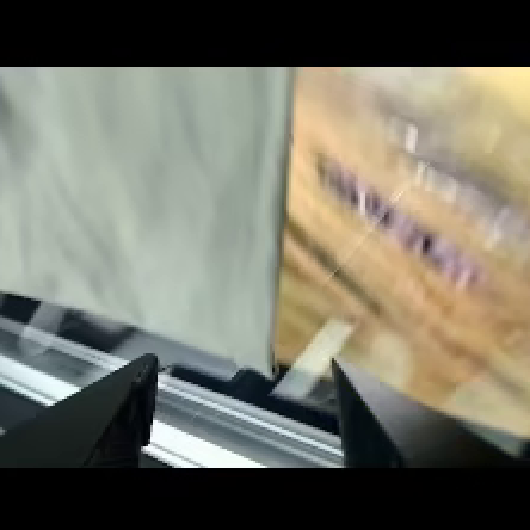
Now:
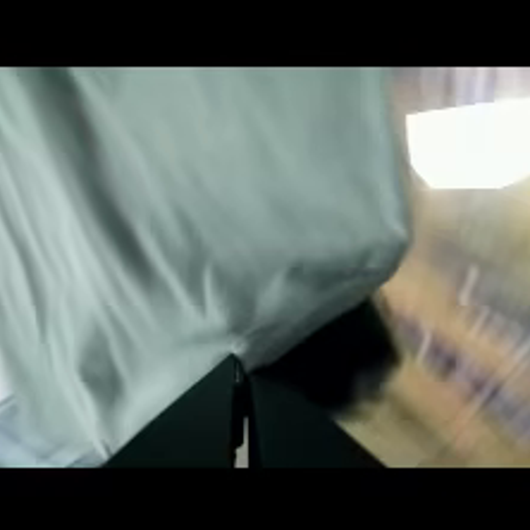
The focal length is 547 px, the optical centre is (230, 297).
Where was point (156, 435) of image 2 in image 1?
on the gripper
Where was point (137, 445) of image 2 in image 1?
on the gripper
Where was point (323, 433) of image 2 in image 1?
on the gripper
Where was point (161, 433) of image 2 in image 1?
on the gripper
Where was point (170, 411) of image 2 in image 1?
on the gripper
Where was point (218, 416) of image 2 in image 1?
on the gripper
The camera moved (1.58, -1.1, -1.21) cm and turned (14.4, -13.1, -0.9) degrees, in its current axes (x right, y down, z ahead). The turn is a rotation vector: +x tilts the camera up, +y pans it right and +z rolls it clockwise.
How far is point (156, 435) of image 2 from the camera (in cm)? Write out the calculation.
Match in image 1: it moves with the camera, so can't triangulate
Estimated depth ≈ 11.0 cm
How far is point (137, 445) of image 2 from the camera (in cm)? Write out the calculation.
Match in image 1: it moves with the camera, so can't triangulate
Estimated depth ≈ 10.6 cm
